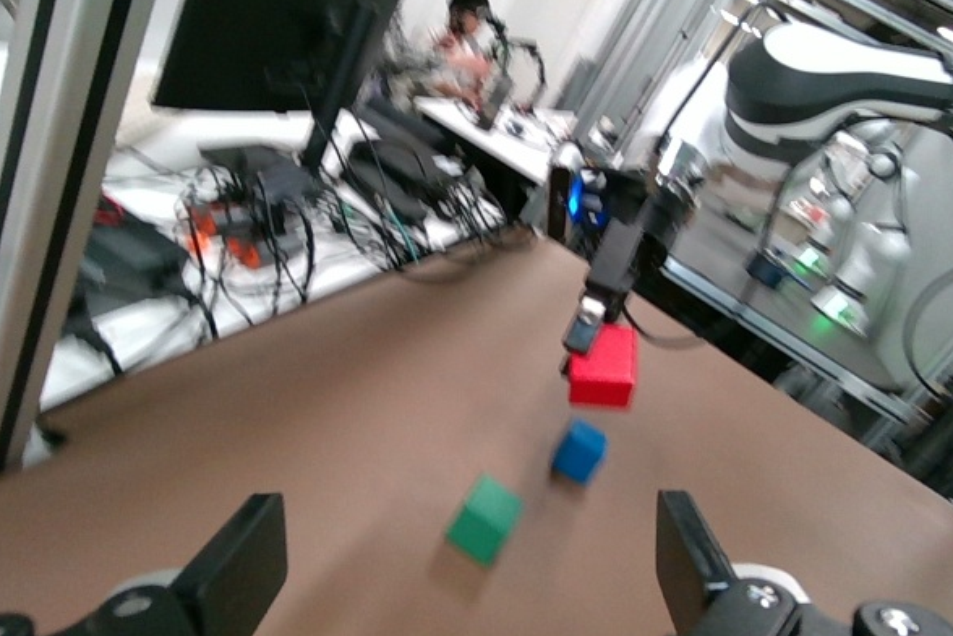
Operator: Say how far the tool tip is from the held red block at pixel (606,364).
Robot: Around 419 mm to the held red block at pixel (606,364).
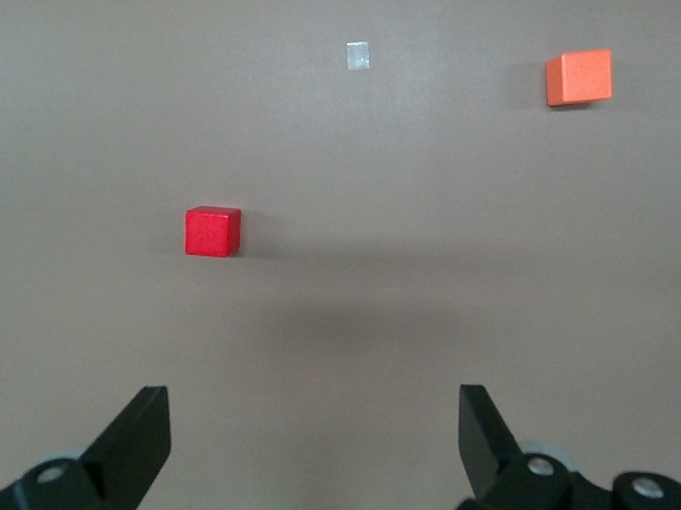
Operator: Say how far the tool tip is from the red block at pixel (211,231).
Robot: Around 395 mm to the red block at pixel (211,231).
